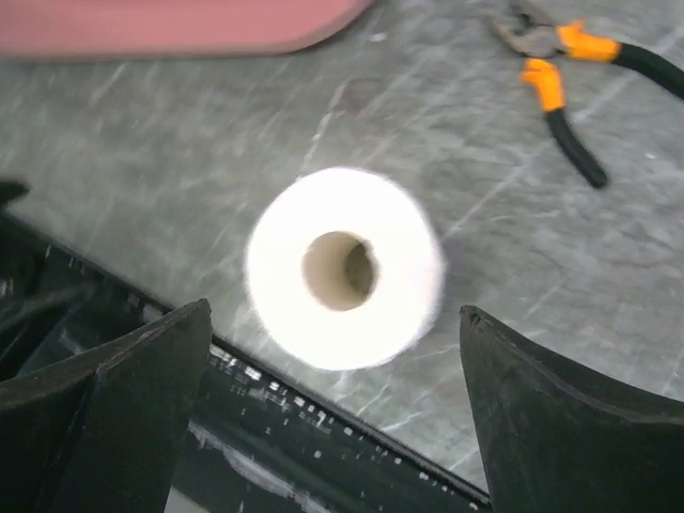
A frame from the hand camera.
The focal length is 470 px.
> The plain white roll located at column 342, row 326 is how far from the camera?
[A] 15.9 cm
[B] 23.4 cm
[B] 23.4 cm
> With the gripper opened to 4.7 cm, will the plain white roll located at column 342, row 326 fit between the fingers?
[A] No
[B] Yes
[A] No
